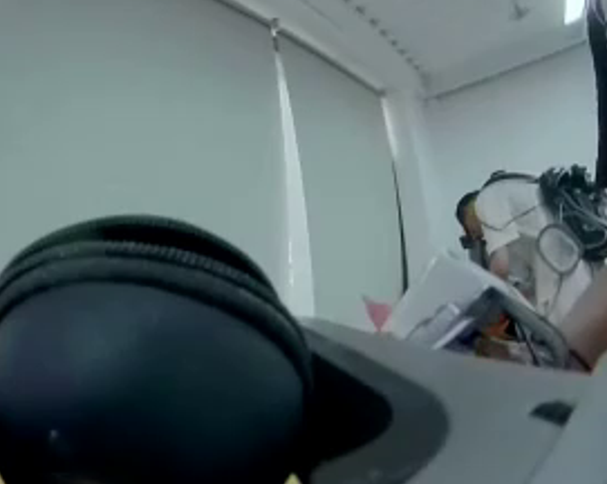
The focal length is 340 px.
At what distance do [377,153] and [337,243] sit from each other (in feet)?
3.716

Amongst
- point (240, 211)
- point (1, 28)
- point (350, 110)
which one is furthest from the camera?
point (350, 110)

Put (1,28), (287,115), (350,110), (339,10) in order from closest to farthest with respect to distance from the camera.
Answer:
(1,28), (287,115), (339,10), (350,110)

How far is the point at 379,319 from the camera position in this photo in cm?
170.8

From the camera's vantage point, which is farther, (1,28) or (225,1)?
(225,1)

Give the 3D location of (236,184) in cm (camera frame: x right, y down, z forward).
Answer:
(-28.5, -24.8, 148.2)

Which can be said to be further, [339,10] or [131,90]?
[339,10]

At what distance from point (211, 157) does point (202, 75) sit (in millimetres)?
402

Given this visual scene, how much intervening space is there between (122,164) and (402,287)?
2.616m

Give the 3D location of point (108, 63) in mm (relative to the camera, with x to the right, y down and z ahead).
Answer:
(-661, -641, 953)

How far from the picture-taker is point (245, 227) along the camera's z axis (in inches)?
59.56

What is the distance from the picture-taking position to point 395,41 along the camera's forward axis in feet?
9.596

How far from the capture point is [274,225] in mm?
1694

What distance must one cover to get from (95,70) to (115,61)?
10.7 centimetres

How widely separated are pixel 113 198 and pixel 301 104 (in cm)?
142.5

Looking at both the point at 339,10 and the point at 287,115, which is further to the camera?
the point at 339,10

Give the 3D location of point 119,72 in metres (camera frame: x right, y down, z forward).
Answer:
(-0.632, -0.616, 0.994)

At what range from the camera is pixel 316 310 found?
197.3cm

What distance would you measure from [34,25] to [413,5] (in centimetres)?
274.5

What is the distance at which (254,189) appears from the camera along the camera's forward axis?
1.587m

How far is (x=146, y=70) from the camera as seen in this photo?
43.27 inches

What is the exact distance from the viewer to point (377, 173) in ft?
9.477

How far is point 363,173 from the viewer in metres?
2.660
